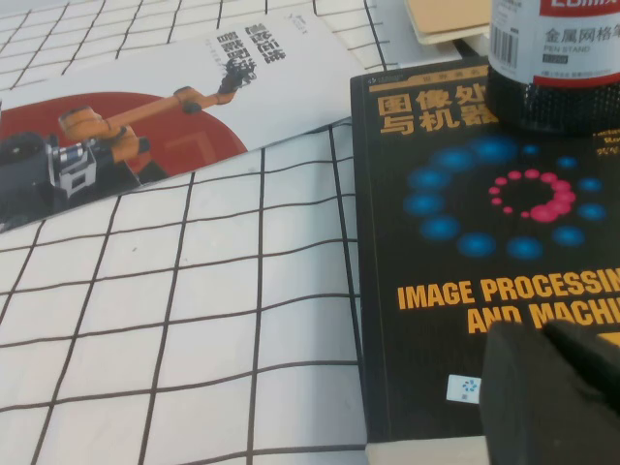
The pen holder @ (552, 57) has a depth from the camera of 11in.
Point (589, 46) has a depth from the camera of 11in.
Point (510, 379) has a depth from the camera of 4in.
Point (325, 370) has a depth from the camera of 10in.
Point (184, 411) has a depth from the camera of 10in.
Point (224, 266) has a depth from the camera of 13in.
